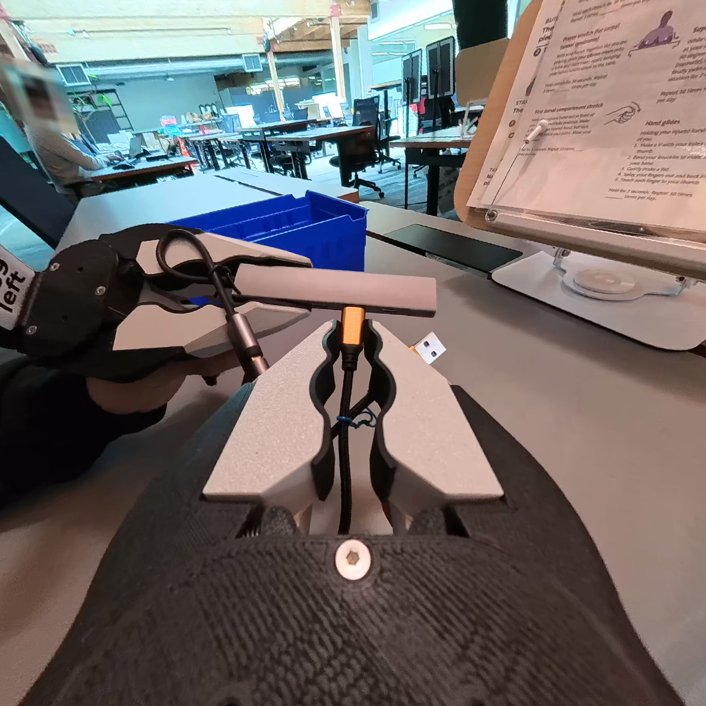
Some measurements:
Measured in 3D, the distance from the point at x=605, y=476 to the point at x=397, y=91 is 249.9 inches.
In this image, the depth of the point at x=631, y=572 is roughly 6.4 inches.
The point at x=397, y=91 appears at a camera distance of 189.3 inches.
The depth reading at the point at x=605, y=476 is 8.0 inches.
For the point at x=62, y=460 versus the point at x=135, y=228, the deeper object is the point at x=62, y=460.
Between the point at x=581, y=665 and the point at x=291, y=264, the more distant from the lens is the point at x=291, y=264.
